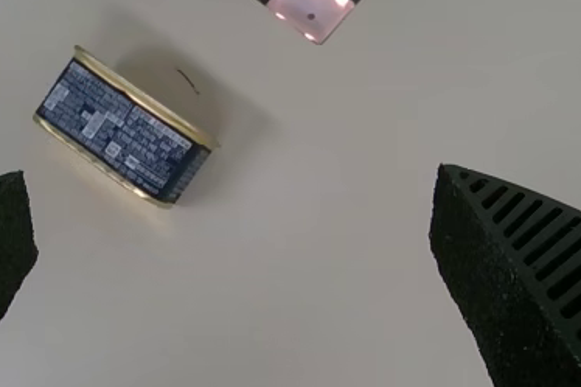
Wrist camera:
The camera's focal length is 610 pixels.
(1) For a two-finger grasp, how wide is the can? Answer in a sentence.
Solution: I'd estimate 0.048 metres.
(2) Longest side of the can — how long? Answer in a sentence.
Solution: I'd guess 0.095 metres.
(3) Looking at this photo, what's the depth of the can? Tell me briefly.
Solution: Looks like 0.339 metres.
